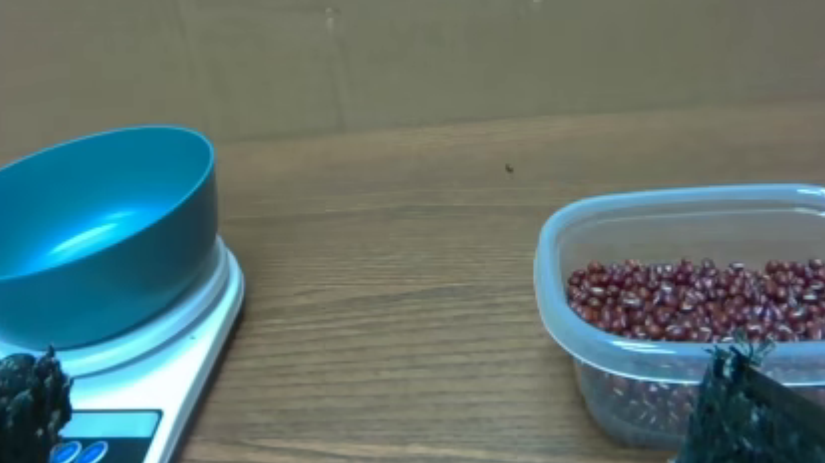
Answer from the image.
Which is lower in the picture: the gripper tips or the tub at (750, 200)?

The gripper tips

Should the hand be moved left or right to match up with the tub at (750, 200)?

Right

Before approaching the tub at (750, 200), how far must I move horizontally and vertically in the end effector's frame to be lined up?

Right: 18.0 centimetres; down: 8.3 centimetres

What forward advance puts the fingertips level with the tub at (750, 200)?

21.1 centimetres

